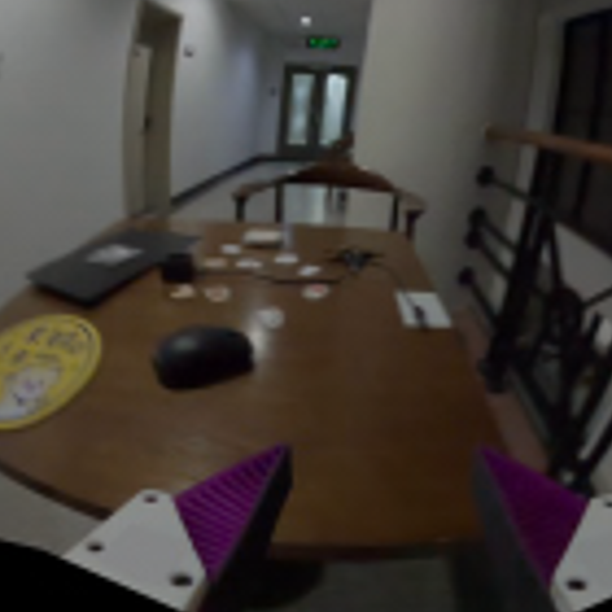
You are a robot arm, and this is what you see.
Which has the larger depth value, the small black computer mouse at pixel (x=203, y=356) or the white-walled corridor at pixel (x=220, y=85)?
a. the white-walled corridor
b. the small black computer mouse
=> a
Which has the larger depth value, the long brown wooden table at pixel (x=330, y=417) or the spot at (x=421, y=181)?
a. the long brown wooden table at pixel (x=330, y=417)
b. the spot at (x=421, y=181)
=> b
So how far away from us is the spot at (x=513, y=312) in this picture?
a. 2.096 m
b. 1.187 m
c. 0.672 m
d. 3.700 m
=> b
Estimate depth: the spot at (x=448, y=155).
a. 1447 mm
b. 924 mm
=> a
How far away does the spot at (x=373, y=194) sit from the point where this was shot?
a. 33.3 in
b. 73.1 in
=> b
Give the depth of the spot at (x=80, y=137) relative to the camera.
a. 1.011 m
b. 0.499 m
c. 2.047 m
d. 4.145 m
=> c
